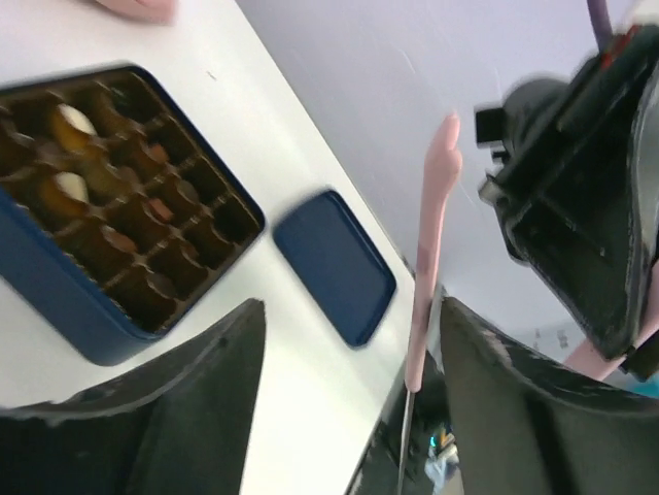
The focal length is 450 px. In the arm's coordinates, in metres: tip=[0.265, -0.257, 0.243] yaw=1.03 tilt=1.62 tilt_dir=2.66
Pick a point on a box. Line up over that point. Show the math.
Box: at (5, 248)
Where the gripper would land: (68, 466)
Offset right in the image ≈ -0.092 m
Offset up in the image ≈ 0.094 m
Image right, in the arm's axes = (cos(yaw), sin(yaw)) = (cos(1.03), sin(1.03)) = (0.515, 0.857)
Image up, in the arm's axes = (-sin(yaw), cos(yaw)) = (-0.857, 0.515)
Move = offset right × image right + offset up × image up = -0.092 × (0.515, 0.857) + 0.094 × (-0.857, 0.515) = (-0.128, -0.030) m
Target = tip + move = (0.265, -0.257) + (-0.128, -0.030) = (0.137, -0.287) m
Distance to move = √((-0.128)² + (-0.030)²) = 0.131 m
Lined up before the move (within 0.02 m)? 0.131 ≥ 0.02, so no
